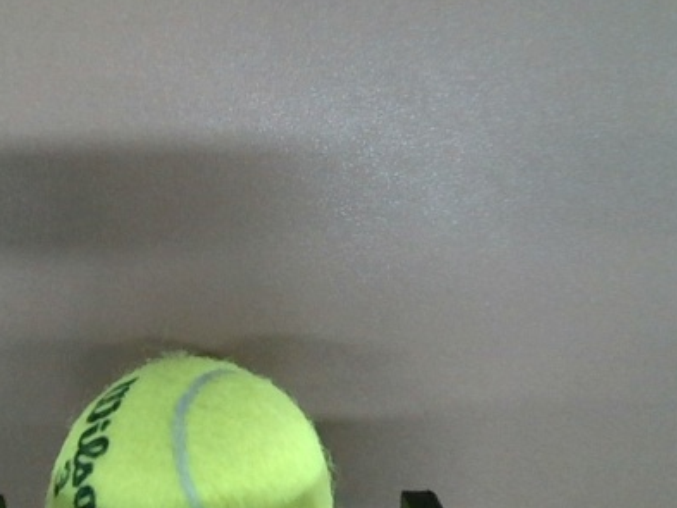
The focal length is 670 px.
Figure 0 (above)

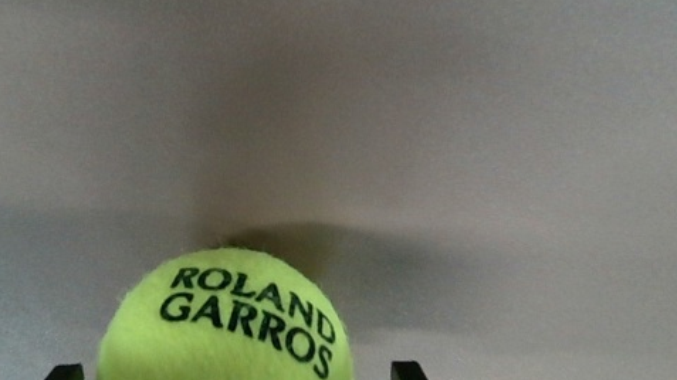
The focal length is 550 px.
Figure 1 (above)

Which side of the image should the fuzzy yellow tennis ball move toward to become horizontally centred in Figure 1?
Right
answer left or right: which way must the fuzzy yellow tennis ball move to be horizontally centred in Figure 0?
Right
